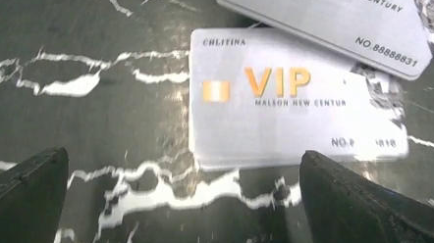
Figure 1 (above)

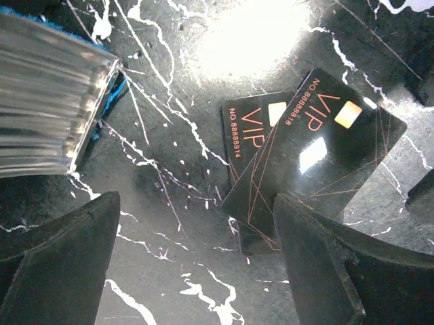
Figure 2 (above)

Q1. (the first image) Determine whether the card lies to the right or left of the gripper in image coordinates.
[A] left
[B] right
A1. [B]

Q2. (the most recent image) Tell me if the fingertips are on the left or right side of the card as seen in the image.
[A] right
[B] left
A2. [B]

